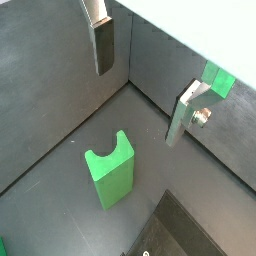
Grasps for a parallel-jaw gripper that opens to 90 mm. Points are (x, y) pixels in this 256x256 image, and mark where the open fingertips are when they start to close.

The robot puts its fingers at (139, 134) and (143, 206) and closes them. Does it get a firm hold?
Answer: No

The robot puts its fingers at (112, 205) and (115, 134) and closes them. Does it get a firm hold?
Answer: Yes

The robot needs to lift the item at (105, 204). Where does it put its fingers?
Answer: [[104, 152], [123, 198]]

